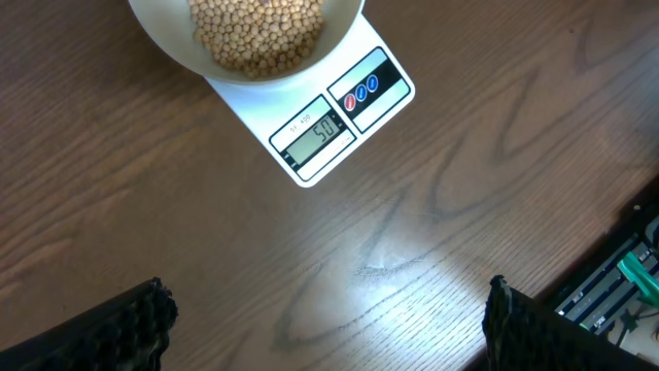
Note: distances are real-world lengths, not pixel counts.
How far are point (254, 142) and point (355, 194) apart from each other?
11.3 cm

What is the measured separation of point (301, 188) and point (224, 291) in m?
0.128

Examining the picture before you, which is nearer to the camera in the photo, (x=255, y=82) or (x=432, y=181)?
(x=255, y=82)

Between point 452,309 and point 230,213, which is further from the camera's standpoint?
point 452,309

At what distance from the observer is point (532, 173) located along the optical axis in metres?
0.365

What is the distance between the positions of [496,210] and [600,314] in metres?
0.165

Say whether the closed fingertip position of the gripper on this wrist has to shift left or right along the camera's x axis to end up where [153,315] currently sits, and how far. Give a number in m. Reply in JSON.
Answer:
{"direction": "left", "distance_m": 0.048}

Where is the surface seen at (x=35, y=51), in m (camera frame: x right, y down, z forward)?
(-0.273, -0.123, 0.305)

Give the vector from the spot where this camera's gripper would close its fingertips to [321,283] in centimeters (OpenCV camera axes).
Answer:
(-1.0, 6.7, 24.8)

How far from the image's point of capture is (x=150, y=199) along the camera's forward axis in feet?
1.053

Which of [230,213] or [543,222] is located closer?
[230,213]

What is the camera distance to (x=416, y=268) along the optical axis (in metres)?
0.354

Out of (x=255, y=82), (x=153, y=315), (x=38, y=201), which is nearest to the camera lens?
(x=153, y=315)

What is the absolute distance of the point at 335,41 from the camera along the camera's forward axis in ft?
0.805

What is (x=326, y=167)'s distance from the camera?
325 millimetres

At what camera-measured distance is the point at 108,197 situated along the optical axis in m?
0.317

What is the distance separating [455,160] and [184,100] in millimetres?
280

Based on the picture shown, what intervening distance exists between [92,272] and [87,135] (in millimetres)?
131

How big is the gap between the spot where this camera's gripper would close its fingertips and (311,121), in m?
0.242

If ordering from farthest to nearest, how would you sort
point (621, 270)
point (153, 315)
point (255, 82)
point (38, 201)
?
point (621, 270) → point (38, 201) → point (255, 82) → point (153, 315)

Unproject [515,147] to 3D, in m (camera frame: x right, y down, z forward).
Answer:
(0.199, -0.041, 0.361)

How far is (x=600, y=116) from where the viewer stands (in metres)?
0.371

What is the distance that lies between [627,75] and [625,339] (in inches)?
11.76

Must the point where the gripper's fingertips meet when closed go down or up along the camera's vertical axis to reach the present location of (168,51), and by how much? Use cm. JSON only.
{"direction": "up", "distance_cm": 12.3}

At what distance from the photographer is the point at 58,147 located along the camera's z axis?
0.310m

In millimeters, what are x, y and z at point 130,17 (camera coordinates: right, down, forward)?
(-191, -159, 313)

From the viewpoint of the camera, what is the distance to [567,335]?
0.068 meters
